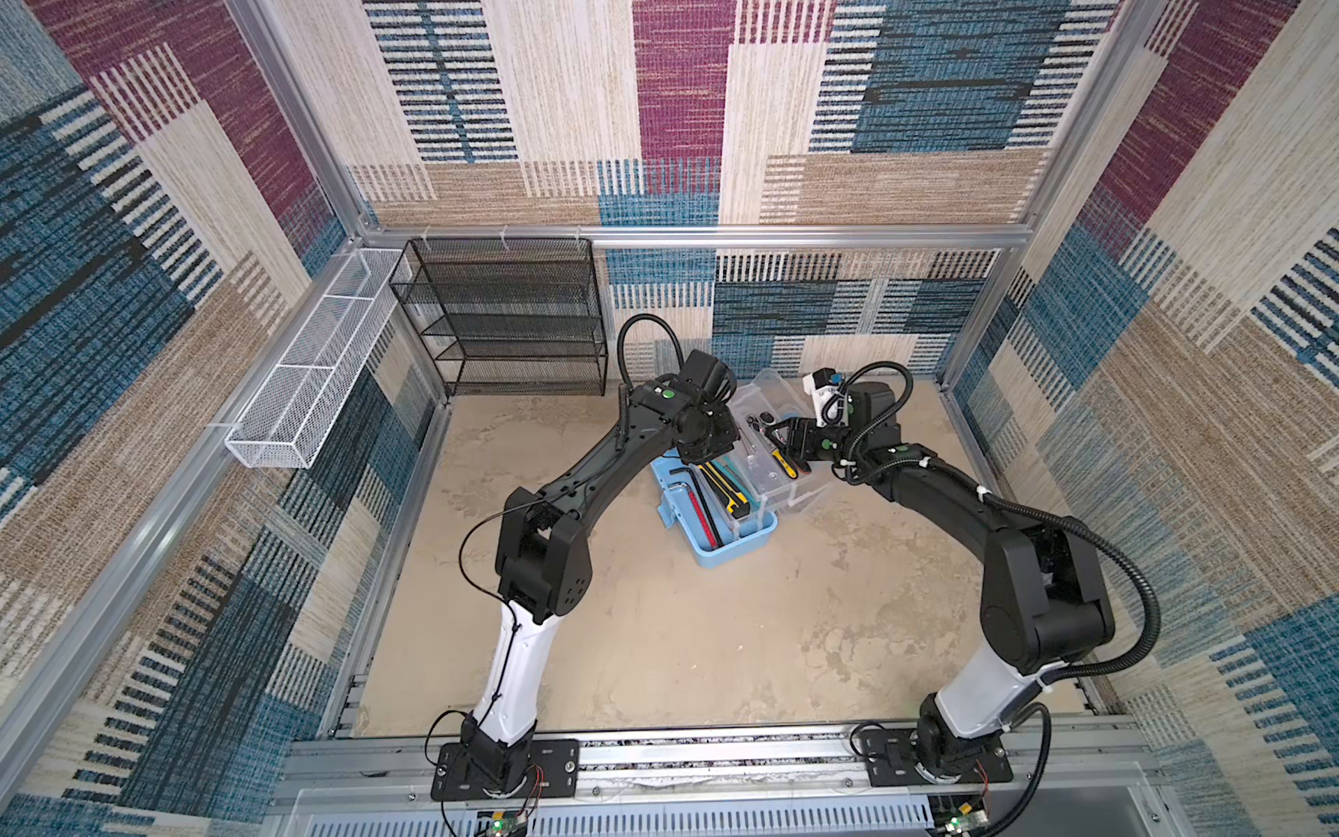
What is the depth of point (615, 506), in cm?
103.1
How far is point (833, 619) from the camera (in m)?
0.885
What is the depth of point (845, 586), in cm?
92.7
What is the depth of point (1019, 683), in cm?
53.3
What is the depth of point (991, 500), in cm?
56.0
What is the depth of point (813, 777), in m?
0.742
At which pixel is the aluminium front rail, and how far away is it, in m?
(783, 765), 0.763 m
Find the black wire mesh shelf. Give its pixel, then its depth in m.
(499, 317), 1.126 m
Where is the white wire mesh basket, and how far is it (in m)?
(358, 301), 0.894 m
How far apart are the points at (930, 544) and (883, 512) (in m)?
0.099
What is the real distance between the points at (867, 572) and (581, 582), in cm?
57.7
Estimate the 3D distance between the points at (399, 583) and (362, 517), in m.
0.136
